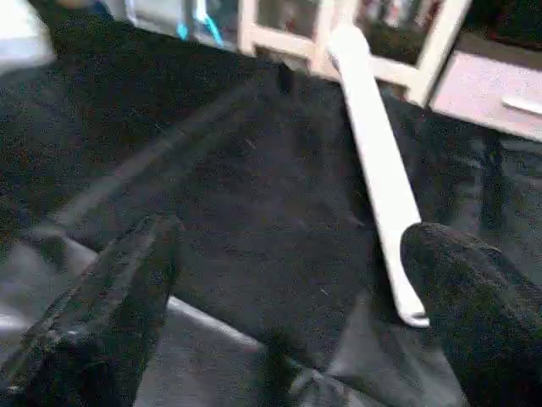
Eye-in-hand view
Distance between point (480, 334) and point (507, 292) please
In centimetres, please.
1.1 centimetres
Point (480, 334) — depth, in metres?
0.069 metres
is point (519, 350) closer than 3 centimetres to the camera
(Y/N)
N
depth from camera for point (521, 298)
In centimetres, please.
6.4 centimetres
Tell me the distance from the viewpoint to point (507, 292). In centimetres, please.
6.6 centimetres
